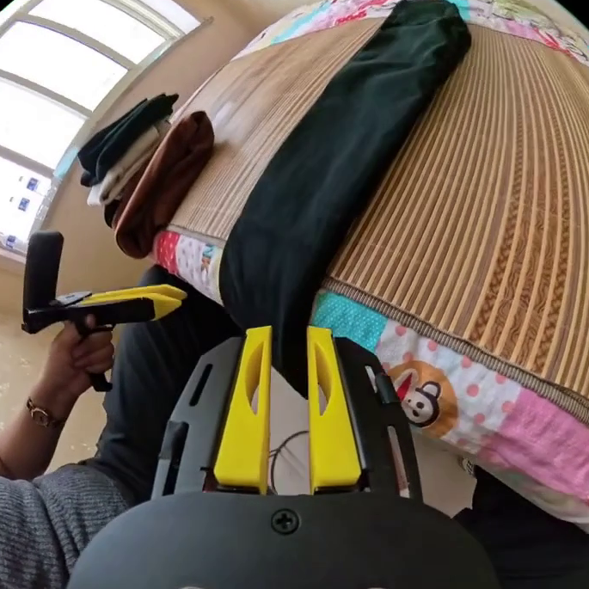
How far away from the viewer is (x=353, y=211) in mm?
204

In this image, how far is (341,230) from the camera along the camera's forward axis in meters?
0.203

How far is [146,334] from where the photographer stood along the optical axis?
1.274ft

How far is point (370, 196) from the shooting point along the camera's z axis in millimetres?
209
